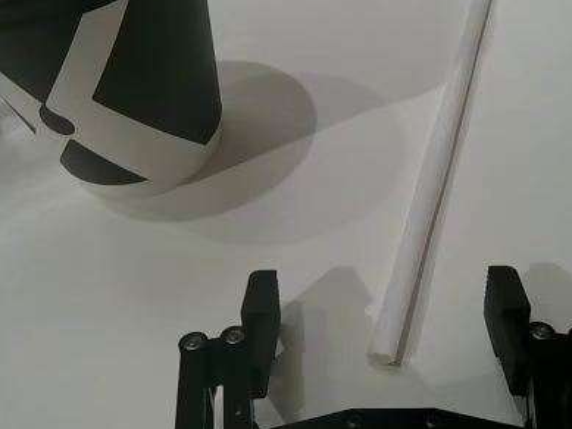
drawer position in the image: not in view
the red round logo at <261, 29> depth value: not found
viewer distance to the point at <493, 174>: 21 cm
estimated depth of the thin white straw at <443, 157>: 22 cm
